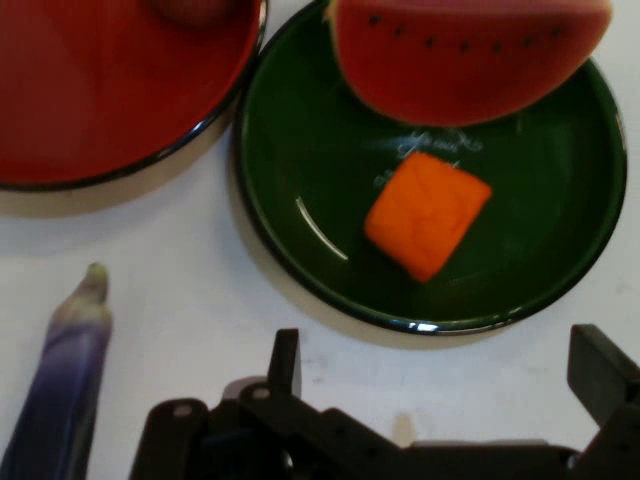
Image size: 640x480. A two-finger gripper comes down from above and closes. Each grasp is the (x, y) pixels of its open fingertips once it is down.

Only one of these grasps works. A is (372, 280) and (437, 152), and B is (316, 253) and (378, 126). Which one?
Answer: A

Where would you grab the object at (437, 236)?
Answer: [[365, 187], [472, 256]]

